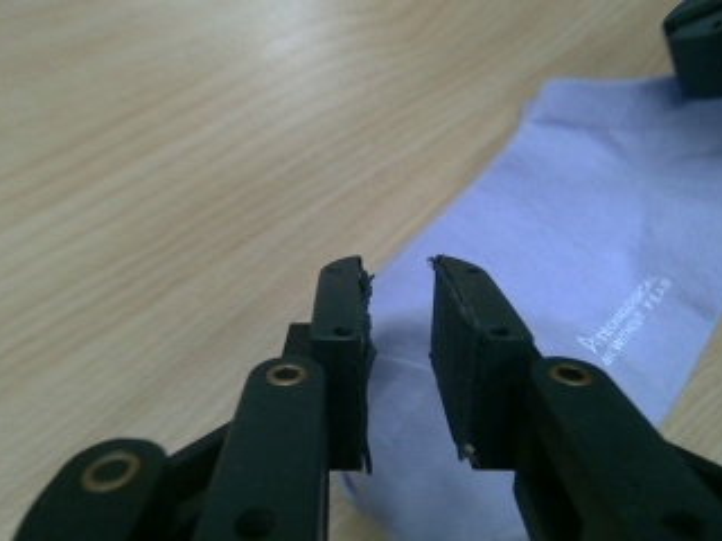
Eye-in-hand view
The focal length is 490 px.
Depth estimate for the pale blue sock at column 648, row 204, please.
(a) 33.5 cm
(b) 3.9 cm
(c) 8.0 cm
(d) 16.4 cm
(d) 16.4 cm
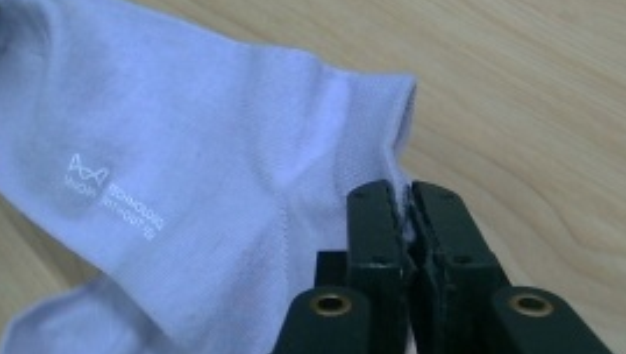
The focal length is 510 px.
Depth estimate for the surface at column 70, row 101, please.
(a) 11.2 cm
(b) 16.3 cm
(b) 16.3 cm
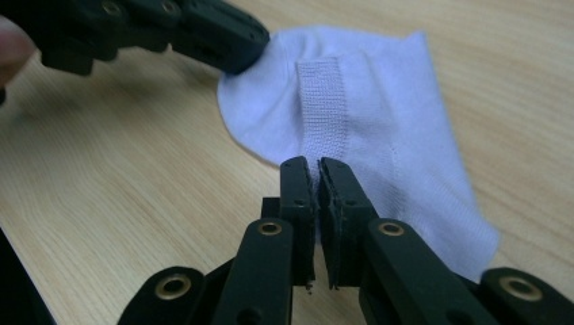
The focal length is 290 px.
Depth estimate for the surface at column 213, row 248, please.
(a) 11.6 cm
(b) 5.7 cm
(a) 11.6 cm
